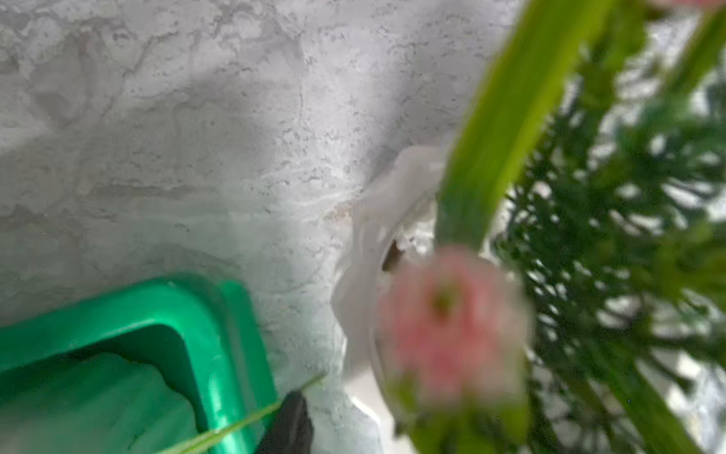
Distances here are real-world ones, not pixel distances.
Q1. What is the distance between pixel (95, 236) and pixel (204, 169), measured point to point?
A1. 53 millimeters.

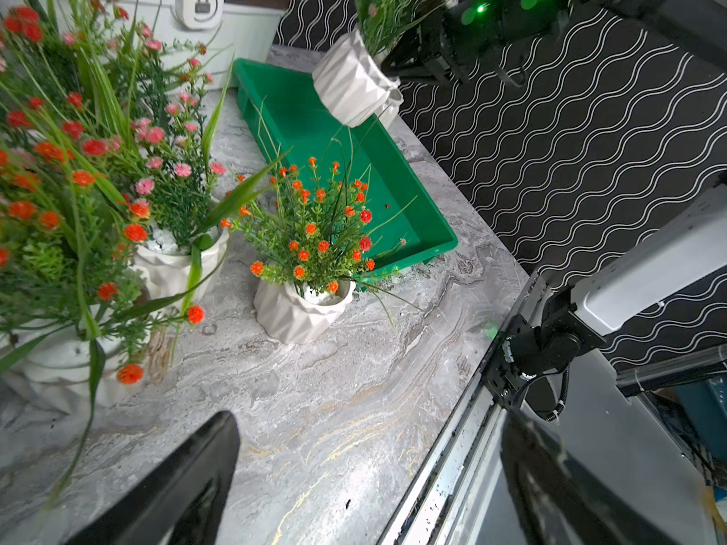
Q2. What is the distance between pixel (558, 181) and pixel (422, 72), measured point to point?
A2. 436 millimeters.

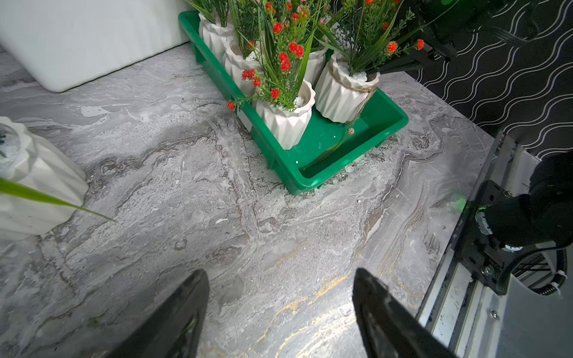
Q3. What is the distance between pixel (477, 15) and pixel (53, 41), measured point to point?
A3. 517 millimeters.

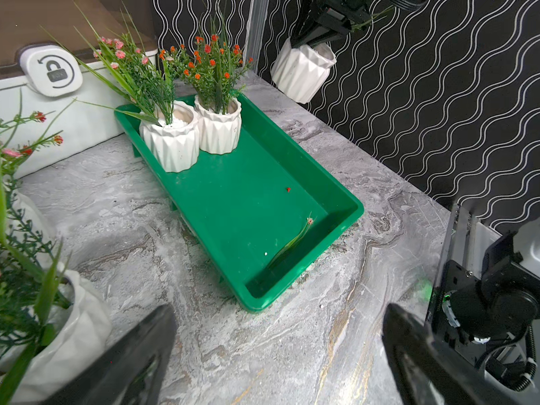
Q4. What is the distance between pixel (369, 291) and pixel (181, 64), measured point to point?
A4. 453 millimeters.

